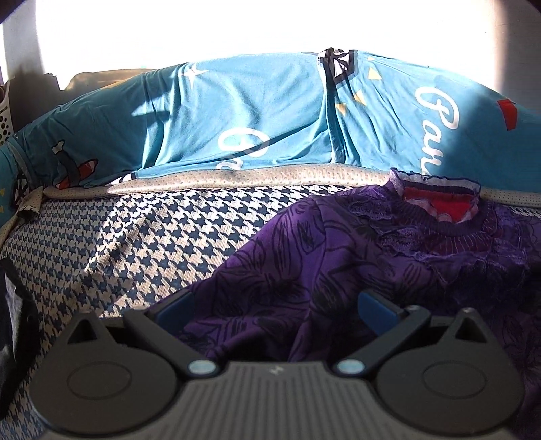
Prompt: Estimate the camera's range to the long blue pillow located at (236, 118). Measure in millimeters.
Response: 327 mm.

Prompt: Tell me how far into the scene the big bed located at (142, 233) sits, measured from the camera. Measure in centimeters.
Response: 28.9 cm.

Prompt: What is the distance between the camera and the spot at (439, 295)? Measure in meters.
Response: 0.176 m.

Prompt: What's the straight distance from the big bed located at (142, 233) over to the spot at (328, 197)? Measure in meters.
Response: 0.233 m.

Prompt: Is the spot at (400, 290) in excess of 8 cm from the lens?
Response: Yes.

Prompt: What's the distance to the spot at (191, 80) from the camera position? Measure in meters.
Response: 0.304 m.

